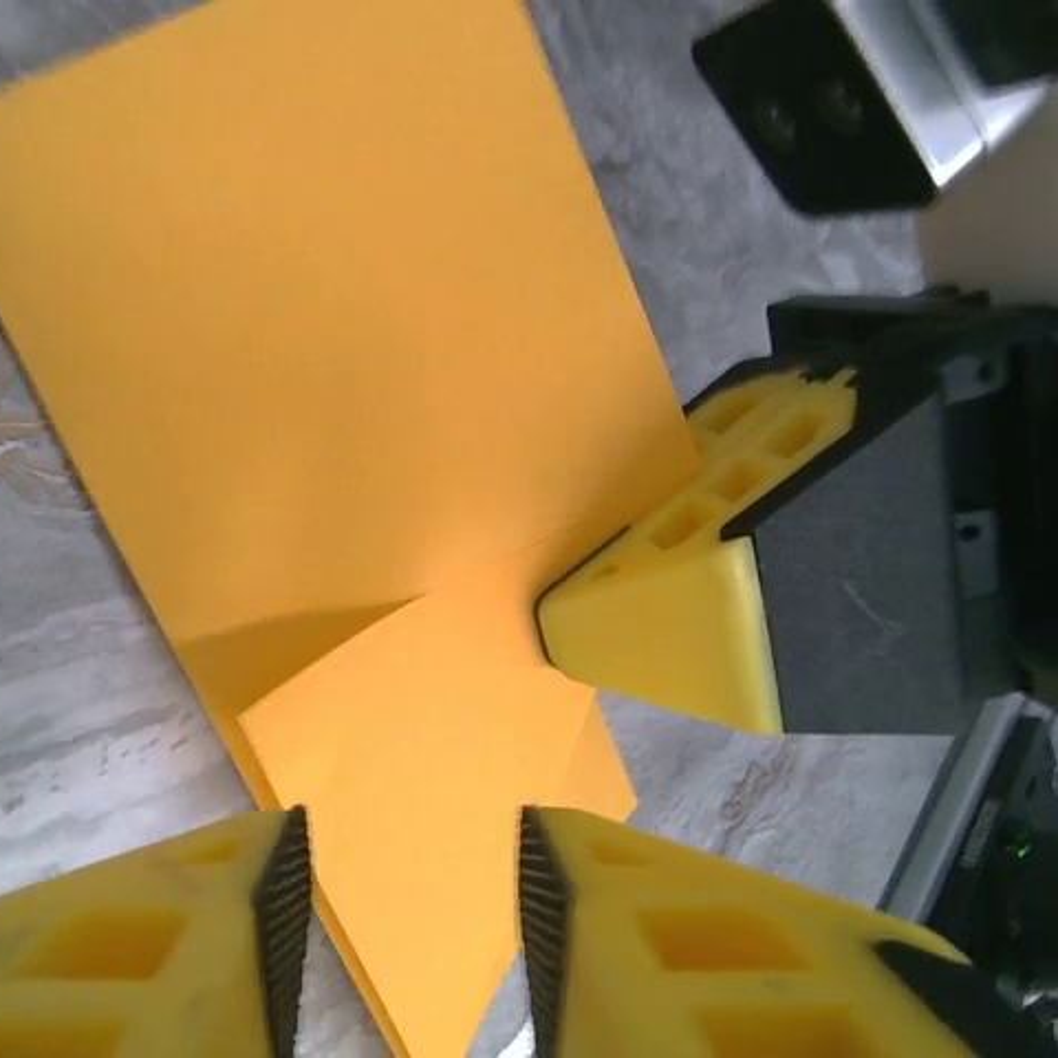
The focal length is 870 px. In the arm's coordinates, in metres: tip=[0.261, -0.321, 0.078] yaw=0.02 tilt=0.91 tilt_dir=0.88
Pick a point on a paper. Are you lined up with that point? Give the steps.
Paper: at (294, 252)
Spot straight below the gripper: (156, 800)
Offset right in the image ≈ 0.001 m
Offset up in the image ≈ 0.084 m
Image right, in the arm's axes = (cos(yaw), sin(yaw)) = (cos(0.02), sin(0.02)) = (1.000, 0.020)
Image up, in the arm's axes = (-sin(yaw), cos(yaw)) = (-0.020, 1.000)
Move = offset right × image right + offset up × image up = 0.001 × (1.000, 0.020) + 0.084 × (-0.020, 1.000) = (-0.001, 0.084) m
New position = tip + move = (0.261, -0.321) + (-0.001, 0.084) = (0.260, -0.237) m
Length of the move = √((-0.001)² + 0.084²) = 0.084 m
Lined up (within 0.02 m)? 0.084 ≥ 0.02, so no
